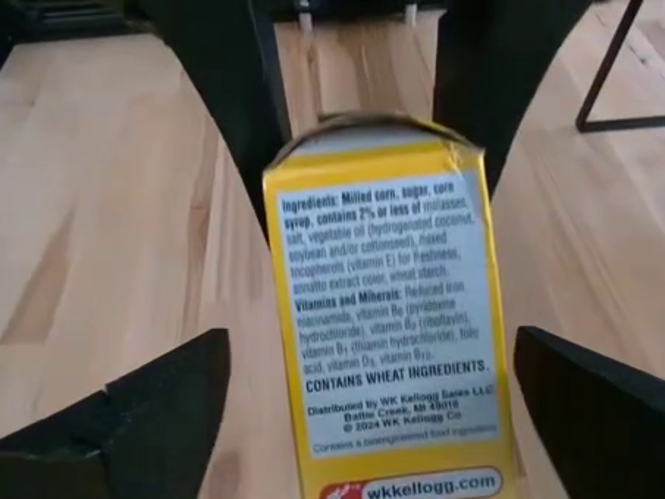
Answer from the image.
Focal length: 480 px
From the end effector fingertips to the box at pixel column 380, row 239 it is 3.3 cm.
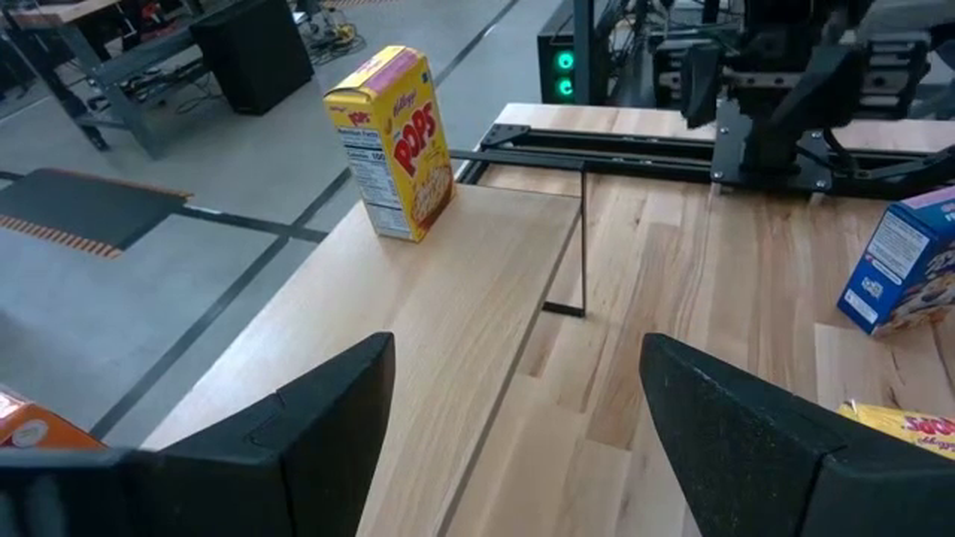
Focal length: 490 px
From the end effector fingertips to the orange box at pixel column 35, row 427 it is 18.4 cm.
